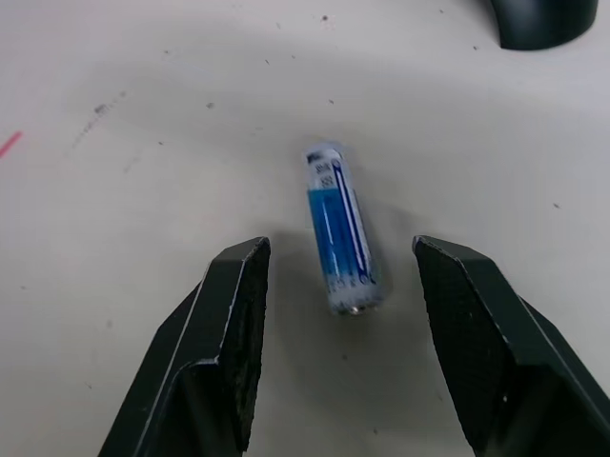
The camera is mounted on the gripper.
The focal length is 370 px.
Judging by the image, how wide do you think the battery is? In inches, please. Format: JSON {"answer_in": 0.5}
